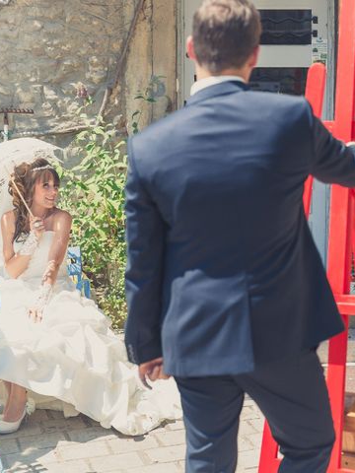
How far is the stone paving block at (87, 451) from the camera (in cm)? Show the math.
Endpoints: (55, 452), (109, 449)
Physical size ≈ 25.0 cm
Apparent size = sqrt((109 - 55)^2 + (452 - 449)^2) = 54 px
Focal length ≈ 890 px
Depth = focal length * physical size / apparent size = 890 * 25.0 / 54 = 412.0 cm
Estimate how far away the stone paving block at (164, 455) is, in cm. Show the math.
Endpoints: (144, 452), (185, 452)
Physical size ≈ 18.8 cm
Apparent size = 185 - 144 = 41 px
Depth = focal length * physical size / apparent size = 890 * 18.8 / 41 = 408.1 cm
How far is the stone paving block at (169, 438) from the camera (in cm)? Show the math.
Endpoints: (153, 438), (184, 434)
Physical size ≈ 15.3 cm
Apparent size = sqrt((184 - 153)^2 + (438 - 434)^2) = 31 px
Depth = focal length * physical size / apparent size = 890 * 15.3 / 31 = 439.3 cm
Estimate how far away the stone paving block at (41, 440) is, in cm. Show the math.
Endpoints: (15, 438), (67, 440)
Physical size ≈ 25.2 cm
Apparent size = sqrt((67 - 15)^2 + (440 - 438)^2) = 52 px
Depth = focal length * physical size / apparent size = 890 * 25.2 / 52 = 431.3 cm
